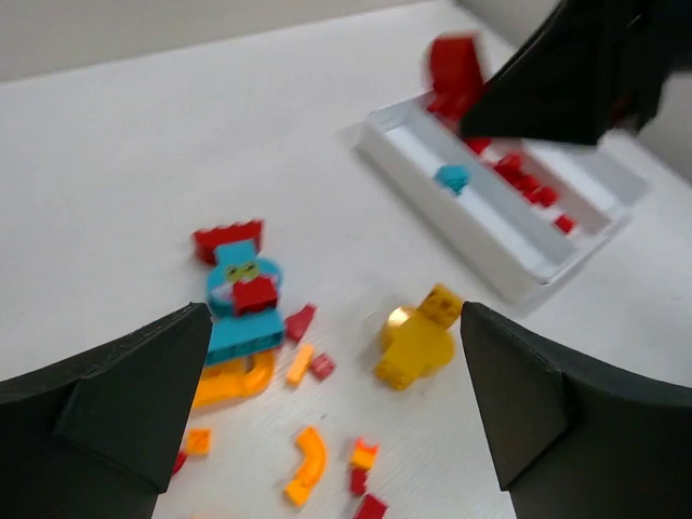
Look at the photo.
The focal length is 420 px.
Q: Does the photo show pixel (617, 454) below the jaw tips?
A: Yes.
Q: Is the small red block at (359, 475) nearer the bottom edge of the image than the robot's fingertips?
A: Yes.
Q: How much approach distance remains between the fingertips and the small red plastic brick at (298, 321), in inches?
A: 4.2 in from the fingertips.
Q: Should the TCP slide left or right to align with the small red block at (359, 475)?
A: Easy: right.
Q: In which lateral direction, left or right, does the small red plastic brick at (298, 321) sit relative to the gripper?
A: My answer: left.
